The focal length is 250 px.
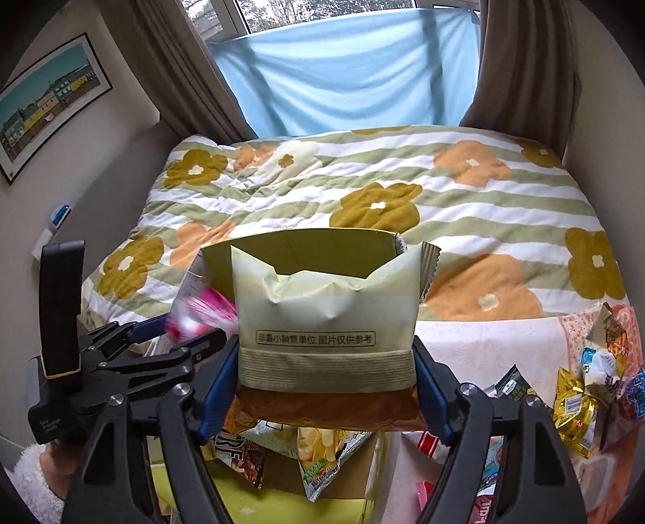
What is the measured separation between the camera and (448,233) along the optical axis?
554mm

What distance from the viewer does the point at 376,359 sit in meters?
0.082

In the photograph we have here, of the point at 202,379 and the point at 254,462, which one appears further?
the point at 254,462

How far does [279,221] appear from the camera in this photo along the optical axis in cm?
75.9

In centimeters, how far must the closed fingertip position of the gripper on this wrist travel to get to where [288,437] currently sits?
12.4

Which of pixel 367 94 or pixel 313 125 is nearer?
pixel 367 94

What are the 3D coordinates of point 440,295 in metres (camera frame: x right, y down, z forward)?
(0.256, 0.047, 0.491)

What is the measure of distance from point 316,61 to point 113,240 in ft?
4.199

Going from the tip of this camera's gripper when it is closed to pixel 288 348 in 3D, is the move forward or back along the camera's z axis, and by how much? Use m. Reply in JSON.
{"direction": "back", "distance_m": 0.043}

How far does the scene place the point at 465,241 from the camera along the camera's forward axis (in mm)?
519

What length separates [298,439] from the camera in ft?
0.579

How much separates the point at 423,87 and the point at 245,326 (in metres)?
1.365

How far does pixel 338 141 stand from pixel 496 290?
797 millimetres

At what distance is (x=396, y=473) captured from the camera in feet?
0.644

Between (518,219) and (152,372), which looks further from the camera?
(518,219)

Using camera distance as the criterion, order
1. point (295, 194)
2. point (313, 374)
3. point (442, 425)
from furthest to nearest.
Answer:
point (295, 194)
point (313, 374)
point (442, 425)

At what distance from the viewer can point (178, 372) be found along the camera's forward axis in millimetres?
111

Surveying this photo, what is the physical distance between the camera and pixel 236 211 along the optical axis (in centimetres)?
85.3

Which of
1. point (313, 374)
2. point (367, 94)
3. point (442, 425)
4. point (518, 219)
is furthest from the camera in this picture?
point (367, 94)

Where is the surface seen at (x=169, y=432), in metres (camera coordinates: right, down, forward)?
(-0.042, 0.044, 0.048)

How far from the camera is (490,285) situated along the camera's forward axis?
1.507 ft

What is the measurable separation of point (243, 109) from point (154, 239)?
92.7cm

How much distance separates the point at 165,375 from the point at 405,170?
827 millimetres

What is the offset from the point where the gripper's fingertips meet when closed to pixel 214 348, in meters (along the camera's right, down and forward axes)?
(-0.077, 0.016, 0.029)

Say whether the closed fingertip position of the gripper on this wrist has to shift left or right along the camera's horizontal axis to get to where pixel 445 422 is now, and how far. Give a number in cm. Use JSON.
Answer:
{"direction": "right", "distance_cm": 3.7}

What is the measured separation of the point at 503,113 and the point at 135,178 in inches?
70.64

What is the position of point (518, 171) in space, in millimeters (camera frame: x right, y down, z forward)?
(691, -362, 608)
